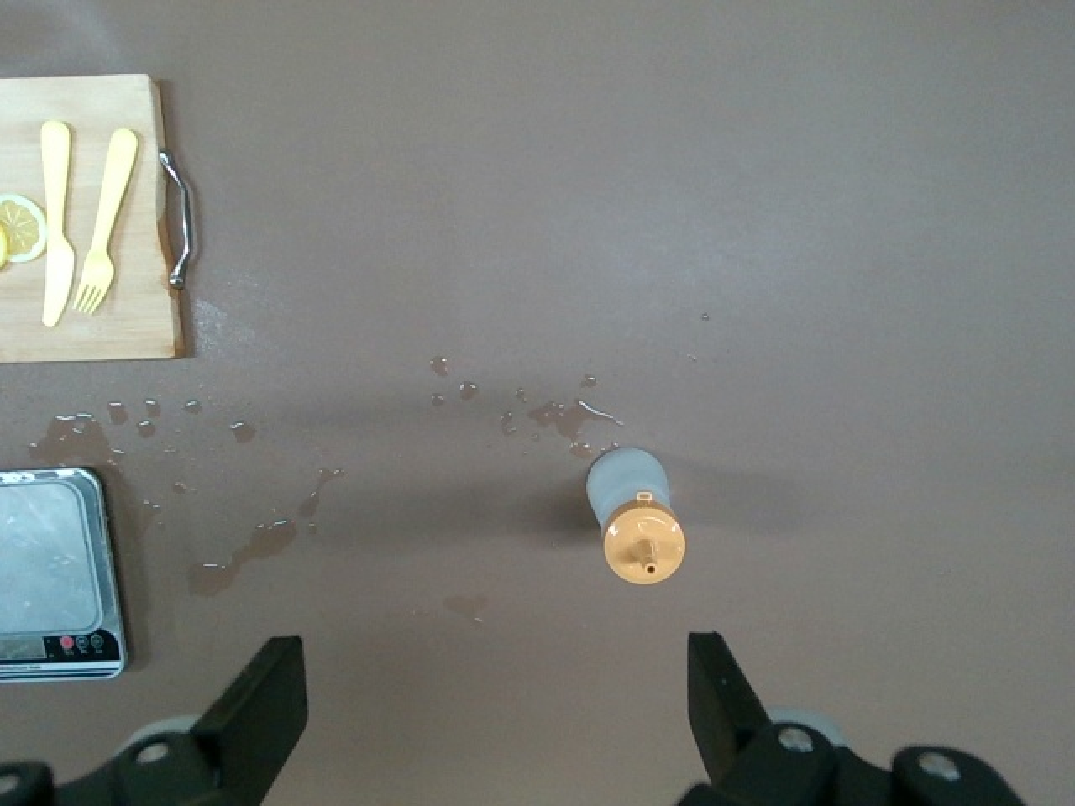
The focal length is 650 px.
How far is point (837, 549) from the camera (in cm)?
58.0
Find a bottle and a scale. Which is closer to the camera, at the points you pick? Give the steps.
Bottle: at (625, 482), depth ~ 48.3 cm
Scale: at (61, 625), depth ~ 58.9 cm
Compare the depths: 48.3 < 58.9
Answer: bottle
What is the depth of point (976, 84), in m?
0.52
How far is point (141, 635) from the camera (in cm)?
62.7
